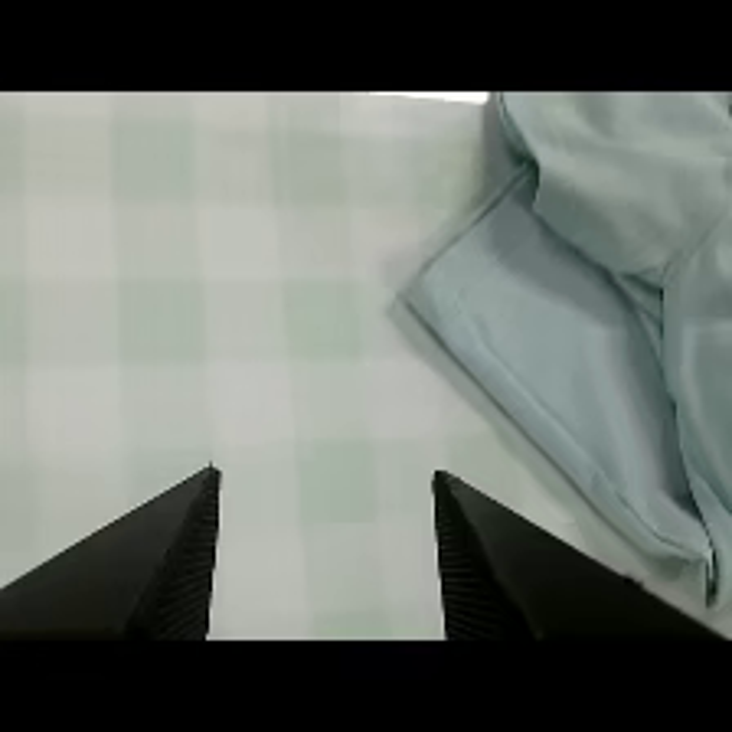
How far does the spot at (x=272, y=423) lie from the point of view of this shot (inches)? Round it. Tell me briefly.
Maybe 15 inches.
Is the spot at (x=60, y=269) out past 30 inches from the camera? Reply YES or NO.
NO
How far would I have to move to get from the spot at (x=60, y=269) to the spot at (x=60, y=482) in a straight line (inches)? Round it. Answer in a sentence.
That's roughly 4 inches.
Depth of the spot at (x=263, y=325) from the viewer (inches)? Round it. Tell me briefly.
Close to 15 inches.
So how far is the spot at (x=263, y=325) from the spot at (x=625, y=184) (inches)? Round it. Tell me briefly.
~8 inches
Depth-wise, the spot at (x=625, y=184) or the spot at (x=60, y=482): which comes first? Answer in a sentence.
It looks like the spot at (x=60, y=482) is nearer.
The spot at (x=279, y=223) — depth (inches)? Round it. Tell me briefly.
Depth: 15 inches.
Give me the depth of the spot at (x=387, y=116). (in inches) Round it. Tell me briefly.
Roughly 16 inches.
